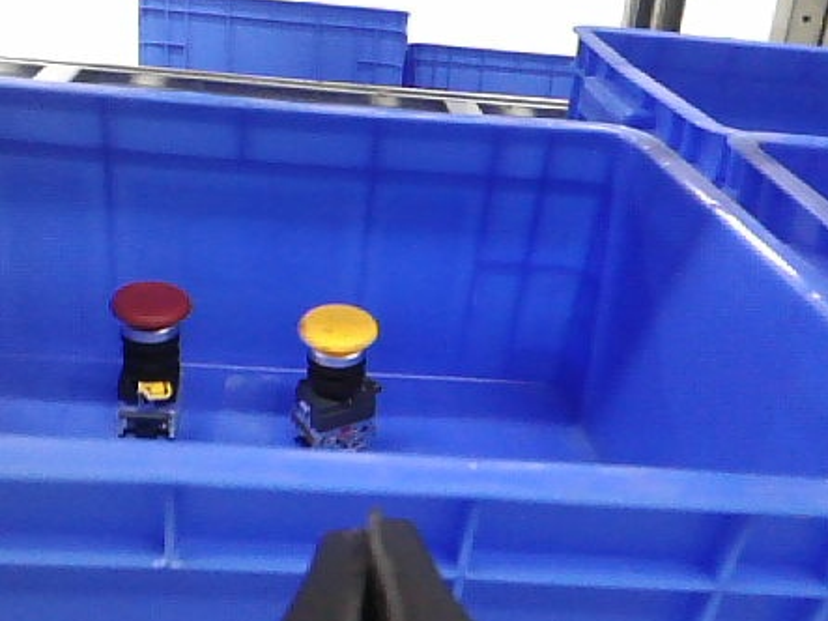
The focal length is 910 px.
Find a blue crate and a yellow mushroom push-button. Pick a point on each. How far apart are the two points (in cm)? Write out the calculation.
Blue crate: at (210, 32), depth ≈ 133.4 cm
Yellow mushroom push-button: at (333, 412), depth ≈ 44.2 cm
Offset across the image ≈ 52.9 cm
Depth offset = 133.4 - 44.2 = 89.2 cm
Total distance = sqrt(offset across the image^2 + depth offset^2) = sqrt(52.9^2 + 89.2^2) = 103.7 cm
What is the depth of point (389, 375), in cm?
53.3
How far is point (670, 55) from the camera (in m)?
0.755
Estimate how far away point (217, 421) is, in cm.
48.0
